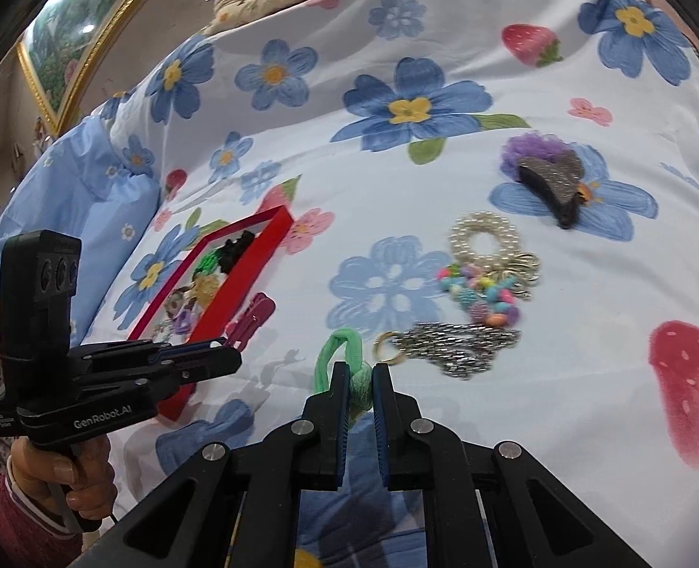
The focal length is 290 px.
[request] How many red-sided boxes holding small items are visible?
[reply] There is one red-sided box holding small items.
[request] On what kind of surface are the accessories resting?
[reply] They are resting on a white fabric printed with flowers and strawberries.
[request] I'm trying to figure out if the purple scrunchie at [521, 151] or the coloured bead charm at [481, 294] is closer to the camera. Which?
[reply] The coloured bead charm.
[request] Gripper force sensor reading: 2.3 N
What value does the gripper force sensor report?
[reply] The gripper force sensor reports 2.3 N.
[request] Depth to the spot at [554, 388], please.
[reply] 11.8 cm.
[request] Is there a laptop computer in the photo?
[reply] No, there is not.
